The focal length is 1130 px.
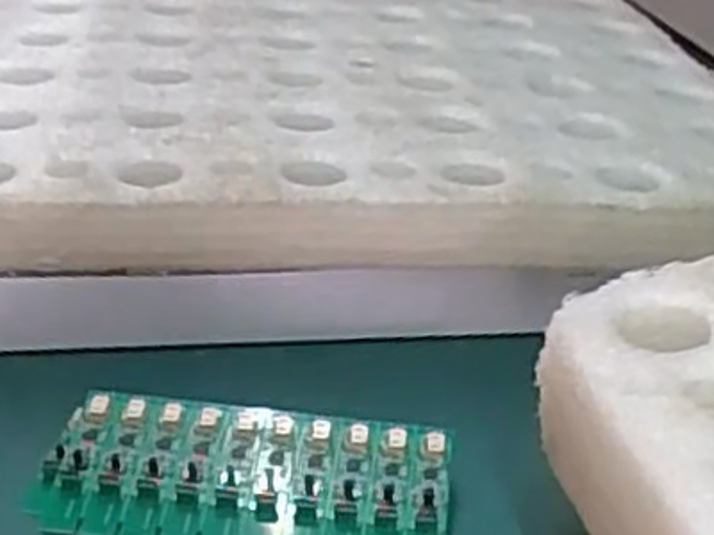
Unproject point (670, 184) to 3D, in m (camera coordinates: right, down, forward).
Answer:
(0.133, -0.035, 0.485)

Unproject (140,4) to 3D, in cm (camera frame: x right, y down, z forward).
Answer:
(-13.2, -15.9, 68.0)

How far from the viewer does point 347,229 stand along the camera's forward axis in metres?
0.46

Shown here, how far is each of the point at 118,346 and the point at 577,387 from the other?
0.24 m

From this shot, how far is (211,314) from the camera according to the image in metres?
0.48

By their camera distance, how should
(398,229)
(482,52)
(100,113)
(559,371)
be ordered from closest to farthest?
(559,371), (398,229), (100,113), (482,52)

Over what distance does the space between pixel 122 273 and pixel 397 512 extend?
155 mm

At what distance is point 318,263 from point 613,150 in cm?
14.8

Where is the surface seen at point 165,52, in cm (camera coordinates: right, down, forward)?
(-10.3, -11.6, 60.5)

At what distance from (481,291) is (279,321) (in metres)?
0.09

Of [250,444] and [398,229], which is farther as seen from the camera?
[398,229]

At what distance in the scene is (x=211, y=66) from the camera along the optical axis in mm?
590

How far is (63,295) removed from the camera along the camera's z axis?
46.6cm

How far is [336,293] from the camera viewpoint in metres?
0.48

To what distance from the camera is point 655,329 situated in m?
0.33

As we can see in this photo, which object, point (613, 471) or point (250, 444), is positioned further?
point (250, 444)

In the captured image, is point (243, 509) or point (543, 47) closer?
point (243, 509)

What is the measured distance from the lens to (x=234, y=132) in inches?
20.04

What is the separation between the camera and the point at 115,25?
0.65 metres

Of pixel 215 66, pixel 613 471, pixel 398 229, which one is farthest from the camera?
pixel 215 66

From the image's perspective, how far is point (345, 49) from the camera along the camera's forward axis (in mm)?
627

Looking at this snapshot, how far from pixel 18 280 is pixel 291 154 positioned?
0.13m

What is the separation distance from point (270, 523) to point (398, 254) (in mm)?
130
